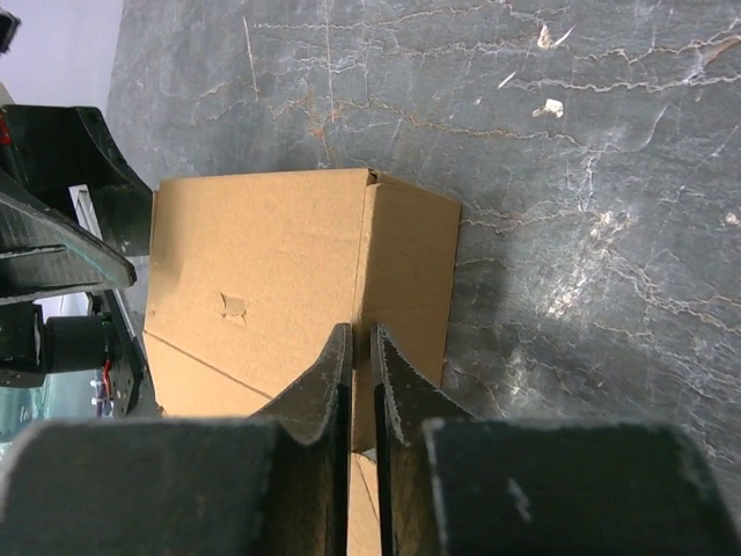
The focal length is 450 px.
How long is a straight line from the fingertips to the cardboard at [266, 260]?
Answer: Around 0.058 m, I'd say.
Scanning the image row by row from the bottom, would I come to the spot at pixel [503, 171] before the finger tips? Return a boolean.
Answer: False.
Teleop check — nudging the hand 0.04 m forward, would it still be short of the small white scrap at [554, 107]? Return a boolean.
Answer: True
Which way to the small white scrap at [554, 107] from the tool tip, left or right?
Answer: Right, I think.
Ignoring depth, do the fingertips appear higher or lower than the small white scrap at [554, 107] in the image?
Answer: In the image, the fingertips appear lower than the small white scrap at [554, 107].
